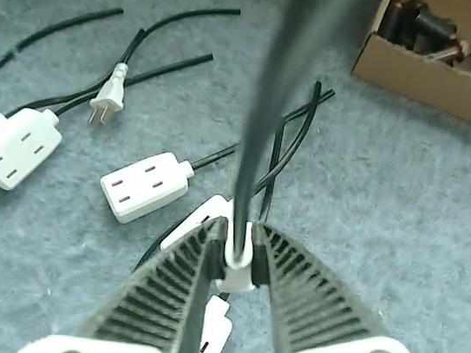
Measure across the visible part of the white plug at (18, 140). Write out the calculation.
Physical span ≈ 4.6 cm
Opposite edges: (18, 112), (18, 183)
Span in pixels = 183 - 112 = 71 px
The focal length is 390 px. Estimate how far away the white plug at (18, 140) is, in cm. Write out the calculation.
Distance = focal length * physical span / span in pixels = 390 * 4.6 / 71 = 25.3 cm
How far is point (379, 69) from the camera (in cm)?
31.3
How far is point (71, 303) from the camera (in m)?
0.232
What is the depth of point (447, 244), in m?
0.275
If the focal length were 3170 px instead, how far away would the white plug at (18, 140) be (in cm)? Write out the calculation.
Distance = focal length * physical span / span in pixels = 3170 * 4.6 / 71 = 205.4 cm
